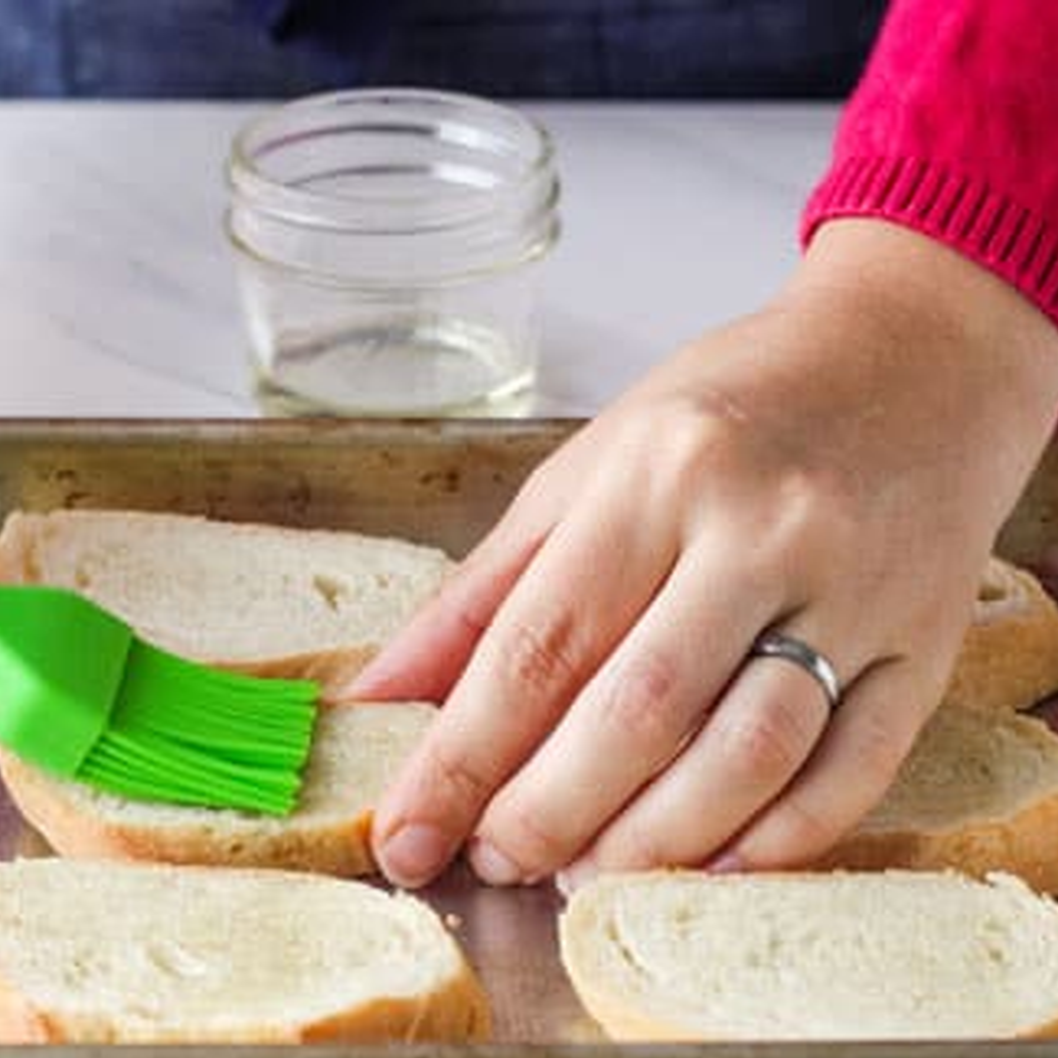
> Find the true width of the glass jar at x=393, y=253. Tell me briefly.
Looks like 73 millimetres.
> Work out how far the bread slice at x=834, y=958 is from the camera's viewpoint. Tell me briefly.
That's 766 millimetres.
